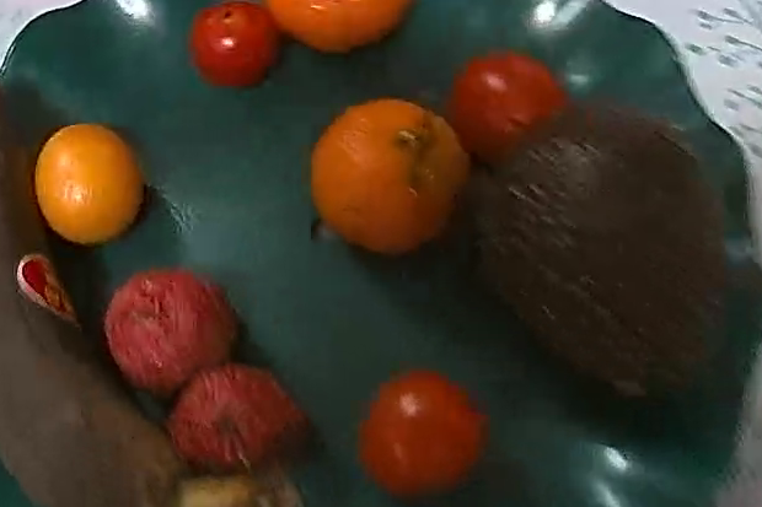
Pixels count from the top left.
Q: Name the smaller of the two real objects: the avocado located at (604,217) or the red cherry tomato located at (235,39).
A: The red cherry tomato
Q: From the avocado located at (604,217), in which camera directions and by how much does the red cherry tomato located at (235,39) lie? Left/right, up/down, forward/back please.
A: Left 9.2 centimeters, up 6.4 centimeters and forward 5.2 centimeters
